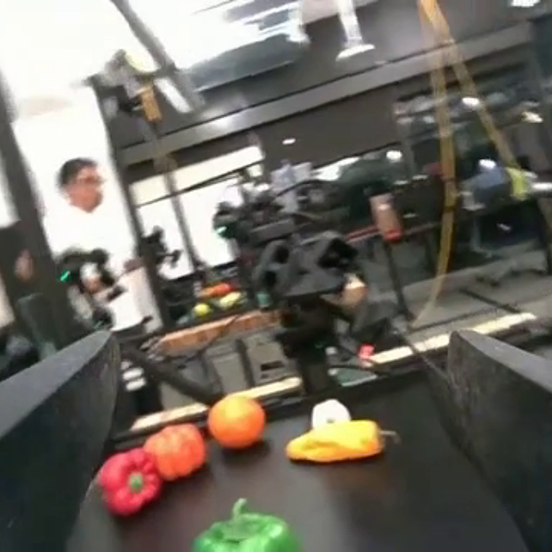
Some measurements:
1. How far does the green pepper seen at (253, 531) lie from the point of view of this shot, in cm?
The green pepper seen at (253, 531) is at a depth of 36 centimetres.
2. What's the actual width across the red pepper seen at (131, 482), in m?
The real width of the red pepper seen at (131, 482) is roughly 0.07 metres.
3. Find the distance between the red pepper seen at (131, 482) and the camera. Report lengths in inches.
Measured from the camera, the red pepper seen at (131, 482) is 23 inches away.
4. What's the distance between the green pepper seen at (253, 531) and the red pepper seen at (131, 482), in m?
Straight-line distance, the green pepper seen at (253, 531) to the red pepper seen at (131, 482): 0.28 metres.
